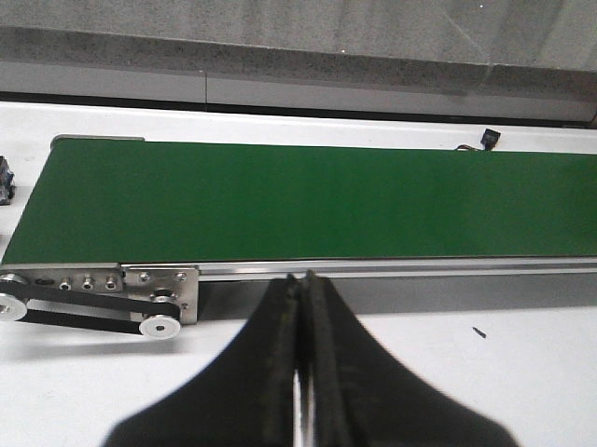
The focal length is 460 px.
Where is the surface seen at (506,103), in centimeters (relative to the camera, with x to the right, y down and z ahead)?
(30.5, -14.9, 68.4)

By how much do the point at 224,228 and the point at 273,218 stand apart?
0.042 m

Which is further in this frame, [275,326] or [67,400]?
[67,400]

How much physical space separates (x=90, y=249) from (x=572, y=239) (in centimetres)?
39.9

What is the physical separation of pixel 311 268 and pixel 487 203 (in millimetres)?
193

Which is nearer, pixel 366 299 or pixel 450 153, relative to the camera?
pixel 366 299

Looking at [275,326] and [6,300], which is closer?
[275,326]

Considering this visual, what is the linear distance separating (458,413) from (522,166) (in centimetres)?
49.2

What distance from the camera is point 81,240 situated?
33.2 centimetres

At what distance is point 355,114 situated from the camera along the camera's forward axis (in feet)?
2.182

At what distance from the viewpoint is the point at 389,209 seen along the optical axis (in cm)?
40.6

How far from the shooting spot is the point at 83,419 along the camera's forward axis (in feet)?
1.014

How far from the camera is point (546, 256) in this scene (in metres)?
0.390

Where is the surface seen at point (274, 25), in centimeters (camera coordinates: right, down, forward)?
(-3.4, -24.3, 62.6)

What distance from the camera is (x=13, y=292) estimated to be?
29.2cm

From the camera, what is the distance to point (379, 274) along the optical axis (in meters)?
0.369

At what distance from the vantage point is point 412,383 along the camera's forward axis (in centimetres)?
6.7

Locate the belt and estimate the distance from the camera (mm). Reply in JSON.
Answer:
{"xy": [308, 200], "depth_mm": 402}
